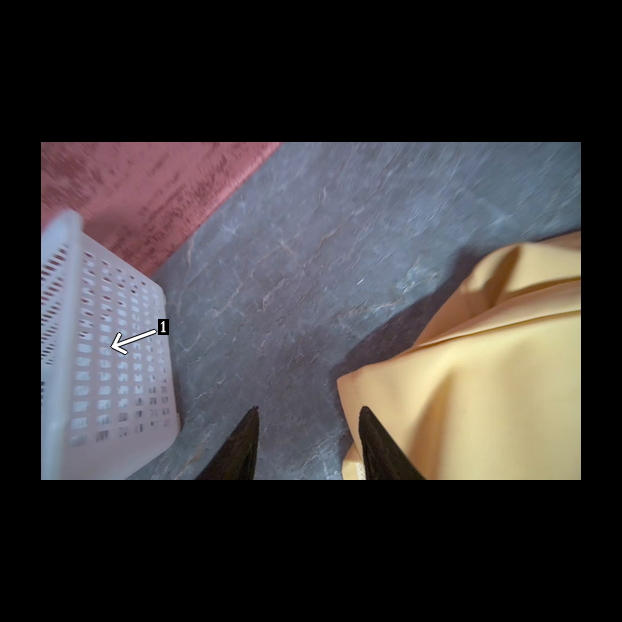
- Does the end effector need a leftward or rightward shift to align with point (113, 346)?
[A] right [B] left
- B
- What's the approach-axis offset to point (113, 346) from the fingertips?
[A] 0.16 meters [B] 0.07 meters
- B
